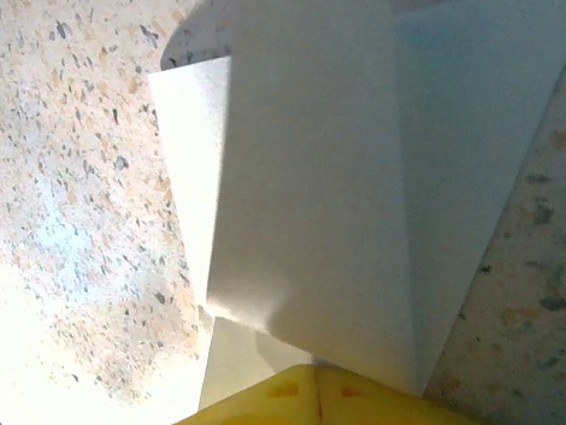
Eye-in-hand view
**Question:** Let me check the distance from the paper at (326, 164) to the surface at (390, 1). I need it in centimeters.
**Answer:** 2.5 centimeters

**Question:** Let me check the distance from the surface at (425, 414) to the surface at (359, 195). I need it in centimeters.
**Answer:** 3.5 centimeters

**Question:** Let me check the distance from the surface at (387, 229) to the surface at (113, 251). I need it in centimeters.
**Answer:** 9.5 centimeters

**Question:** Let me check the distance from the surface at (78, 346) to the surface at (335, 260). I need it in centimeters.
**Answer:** 14.1 centimeters

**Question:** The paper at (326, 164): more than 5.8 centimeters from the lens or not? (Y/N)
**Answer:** Y

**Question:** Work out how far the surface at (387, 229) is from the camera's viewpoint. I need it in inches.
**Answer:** 2.8 inches

